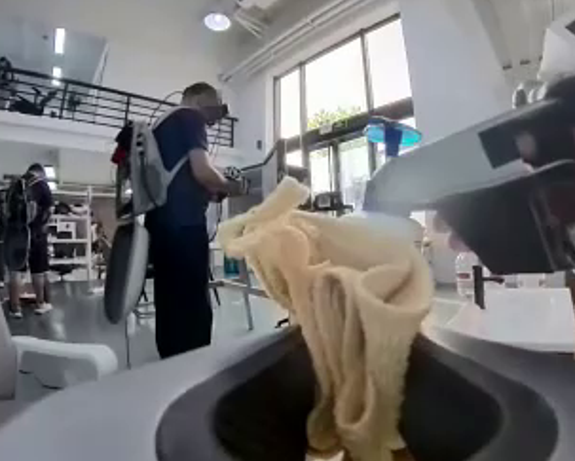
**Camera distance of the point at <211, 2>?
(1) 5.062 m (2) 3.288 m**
(1) 5.062 m

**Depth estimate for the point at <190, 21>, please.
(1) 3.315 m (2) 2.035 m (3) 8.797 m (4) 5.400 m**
(4) 5.400 m

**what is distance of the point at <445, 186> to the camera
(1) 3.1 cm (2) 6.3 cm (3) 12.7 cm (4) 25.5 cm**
(3) 12.7 cm

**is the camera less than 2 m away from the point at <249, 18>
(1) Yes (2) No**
(2) No

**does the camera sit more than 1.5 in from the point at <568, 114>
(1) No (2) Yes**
(2) Yes

